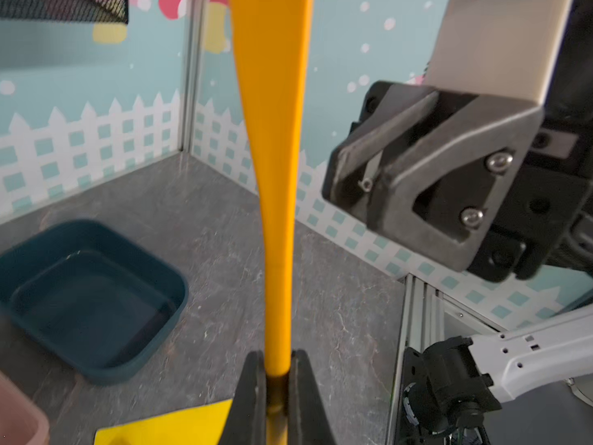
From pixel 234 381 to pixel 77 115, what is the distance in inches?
21.93

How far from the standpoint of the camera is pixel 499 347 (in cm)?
36.8

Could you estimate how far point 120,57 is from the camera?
1.763ft

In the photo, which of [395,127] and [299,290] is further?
[299,290]

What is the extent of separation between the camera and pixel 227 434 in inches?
2.43

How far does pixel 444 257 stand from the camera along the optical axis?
10.9 cm

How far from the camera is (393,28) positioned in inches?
20.29

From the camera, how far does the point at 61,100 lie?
1.553 ft

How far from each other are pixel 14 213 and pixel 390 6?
802mm

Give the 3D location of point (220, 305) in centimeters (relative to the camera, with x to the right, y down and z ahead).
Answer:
(-13.6, 13.7, 48.2)

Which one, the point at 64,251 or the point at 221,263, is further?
the point at 221,263

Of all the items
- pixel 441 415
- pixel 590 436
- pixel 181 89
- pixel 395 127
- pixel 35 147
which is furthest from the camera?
pixel 181 89

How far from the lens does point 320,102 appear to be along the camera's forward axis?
624 millimetres

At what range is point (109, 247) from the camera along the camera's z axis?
44.9 centimetres

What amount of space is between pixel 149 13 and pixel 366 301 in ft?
2.425

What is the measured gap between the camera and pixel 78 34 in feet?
1.482

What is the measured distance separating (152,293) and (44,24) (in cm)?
44.4

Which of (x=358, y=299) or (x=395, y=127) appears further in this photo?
(x=358, y=299)

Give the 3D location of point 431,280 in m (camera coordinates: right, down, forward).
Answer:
(0.334, 0.135, 0.714)

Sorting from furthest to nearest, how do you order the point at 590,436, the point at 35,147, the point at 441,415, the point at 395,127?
the point at 590,436 → the point at 35,147 → the point at 441,415 → the point at 395,127

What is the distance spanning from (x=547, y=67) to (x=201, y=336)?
0.465 m

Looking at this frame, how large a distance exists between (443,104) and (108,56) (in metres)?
0.650

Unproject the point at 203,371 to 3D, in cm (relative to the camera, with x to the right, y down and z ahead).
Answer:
(-13.8, 20.3, 39.8)
